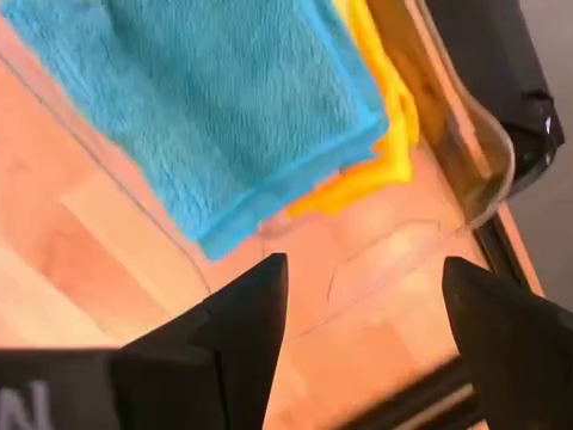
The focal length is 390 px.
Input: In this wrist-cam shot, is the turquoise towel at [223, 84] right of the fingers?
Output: No
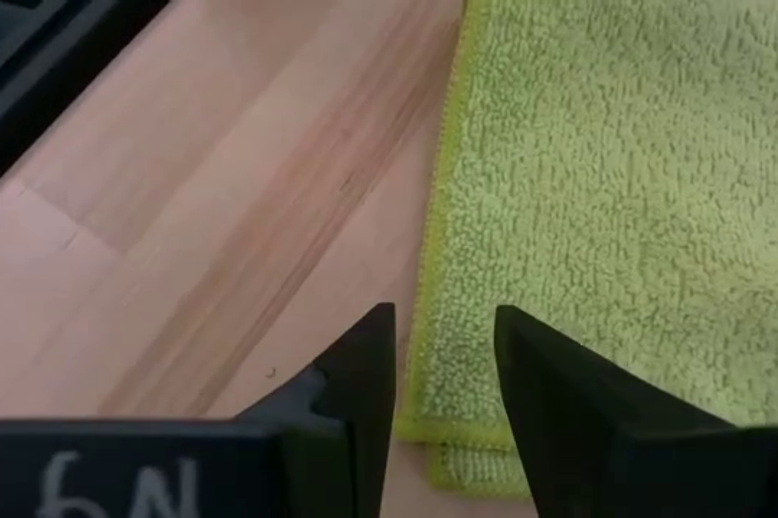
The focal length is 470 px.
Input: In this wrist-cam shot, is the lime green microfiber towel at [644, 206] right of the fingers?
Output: Yes
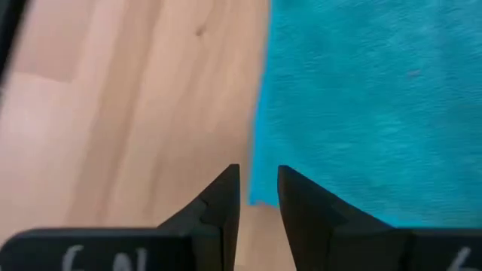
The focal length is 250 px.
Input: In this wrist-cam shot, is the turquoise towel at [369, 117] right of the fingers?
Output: Yes
